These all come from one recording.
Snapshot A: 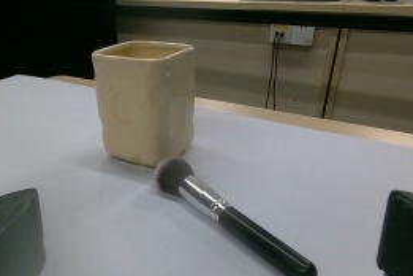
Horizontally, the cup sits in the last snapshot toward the left.
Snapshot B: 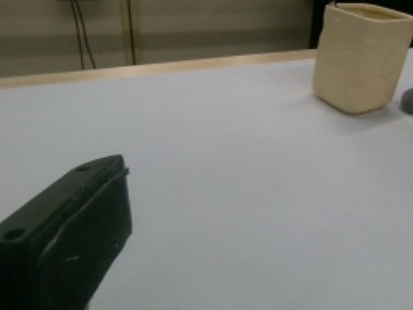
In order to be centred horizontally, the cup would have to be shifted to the left.
